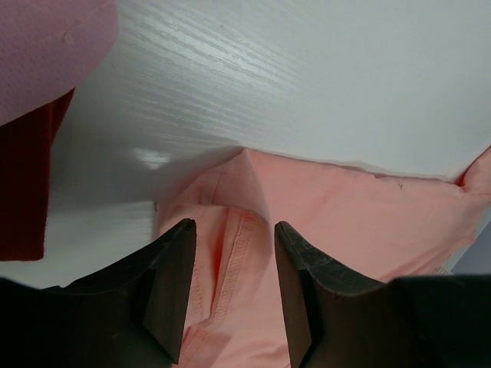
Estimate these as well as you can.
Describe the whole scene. A salmon-coloured piece of fabric, possibly a garment, lies rumpled on a pale grey surface, with a raised fold between two black gripper fingers. Along the left edge are a dusty pink item and a dark red item, both only partly in view. The lighting is rather dim.
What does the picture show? Two black gripper fingers are held over a rumpled salmon-coloured cloth on a pale surface.
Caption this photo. Gripper over salmon-coloured fabric
how far the salmon-orange shirt at x=345, y=222 from gripper fingers
Measure in mm. 163 mm
